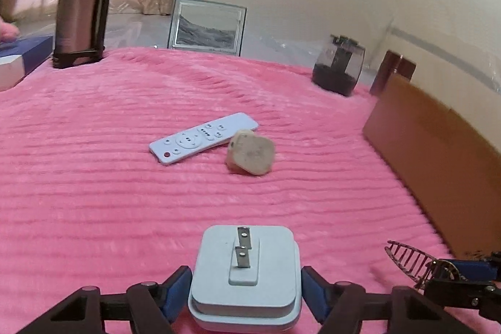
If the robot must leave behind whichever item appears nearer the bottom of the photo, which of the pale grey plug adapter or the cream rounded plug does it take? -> the cream rounded plug
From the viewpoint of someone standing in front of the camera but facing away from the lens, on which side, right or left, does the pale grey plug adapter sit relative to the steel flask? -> right
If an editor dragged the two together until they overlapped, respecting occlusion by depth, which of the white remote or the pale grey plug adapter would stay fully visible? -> the pale grey plug adapter
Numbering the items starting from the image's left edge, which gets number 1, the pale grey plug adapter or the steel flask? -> the steel flask
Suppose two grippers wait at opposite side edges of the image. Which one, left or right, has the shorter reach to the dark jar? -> right
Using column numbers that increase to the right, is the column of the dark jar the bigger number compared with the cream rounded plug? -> yes
